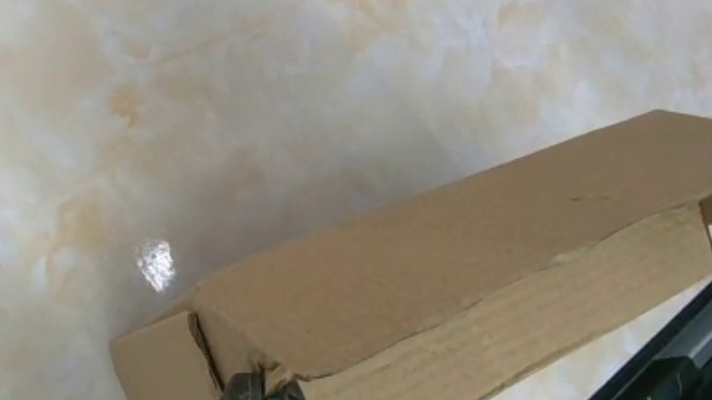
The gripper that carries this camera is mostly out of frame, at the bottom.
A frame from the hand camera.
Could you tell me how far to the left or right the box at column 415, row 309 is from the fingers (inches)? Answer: Right by 1.2 in
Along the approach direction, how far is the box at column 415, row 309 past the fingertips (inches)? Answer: 0.4 in
